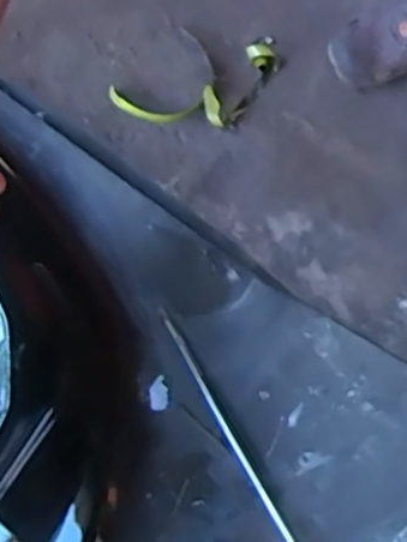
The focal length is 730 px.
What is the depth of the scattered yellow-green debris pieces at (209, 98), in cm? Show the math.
Edge pixels: (116, 106), (277, 55)
Real size: about 23.2 cm
Size in pixels = sqrt((277 - 116)^2 + (106 - 55)^2) = 169 px
Depth = focal length * real size / size in pixels = 730 * 23.2 / 169 = 100.2 cm
